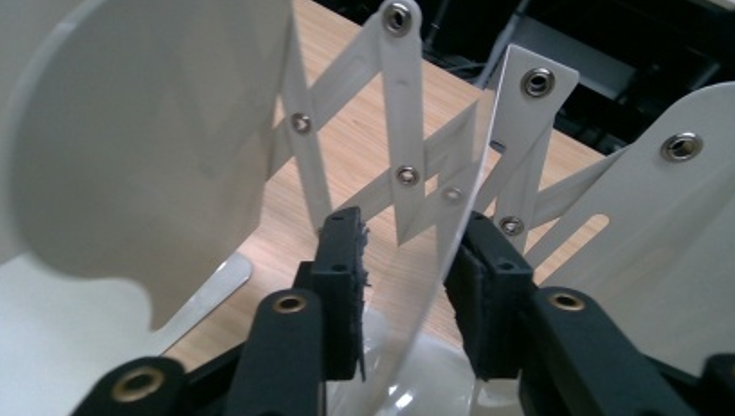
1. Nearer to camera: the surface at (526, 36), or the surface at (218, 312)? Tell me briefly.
The surface at (218, 312) is nearer the lens.
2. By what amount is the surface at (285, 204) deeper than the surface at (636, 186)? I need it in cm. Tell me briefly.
13 cm farther.
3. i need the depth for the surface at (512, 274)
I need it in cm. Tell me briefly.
7 cm, roughly.
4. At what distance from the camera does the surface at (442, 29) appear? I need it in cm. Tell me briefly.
Around 200 cm.
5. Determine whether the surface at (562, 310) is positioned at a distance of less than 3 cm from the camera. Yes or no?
no
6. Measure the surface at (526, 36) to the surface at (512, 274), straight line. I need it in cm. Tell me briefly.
I get 197 cm.
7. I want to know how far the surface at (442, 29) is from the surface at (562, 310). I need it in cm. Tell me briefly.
I get 218 cm.
